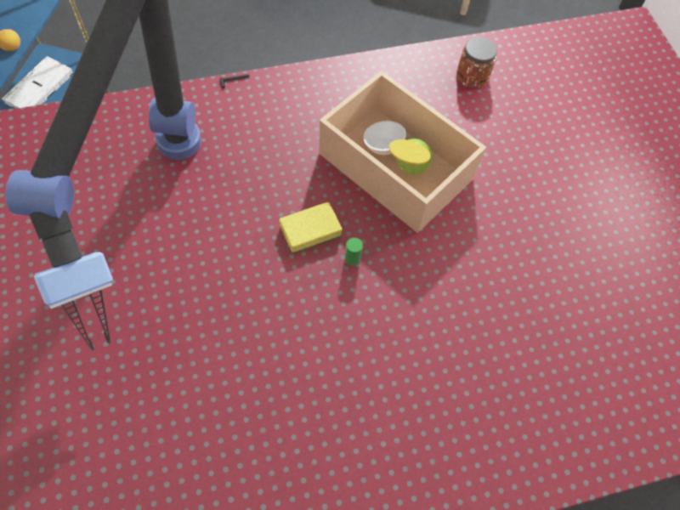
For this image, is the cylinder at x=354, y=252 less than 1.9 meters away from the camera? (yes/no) Yes
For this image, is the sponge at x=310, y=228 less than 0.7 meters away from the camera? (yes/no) No
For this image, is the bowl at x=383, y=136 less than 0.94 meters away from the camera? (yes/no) No
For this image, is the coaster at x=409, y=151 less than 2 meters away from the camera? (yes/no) Yes
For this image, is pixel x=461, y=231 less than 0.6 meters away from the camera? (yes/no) No
